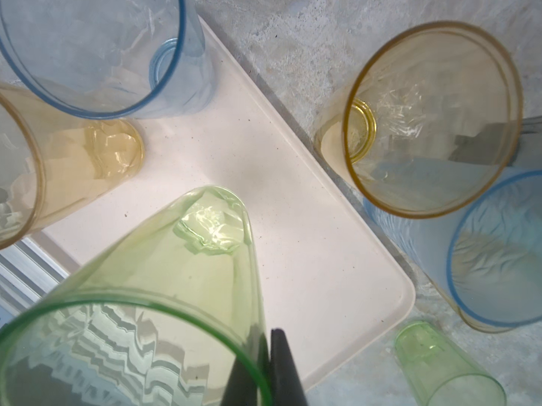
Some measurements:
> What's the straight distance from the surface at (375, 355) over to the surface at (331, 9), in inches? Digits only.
14.3
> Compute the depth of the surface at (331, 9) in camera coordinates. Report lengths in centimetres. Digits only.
23.1
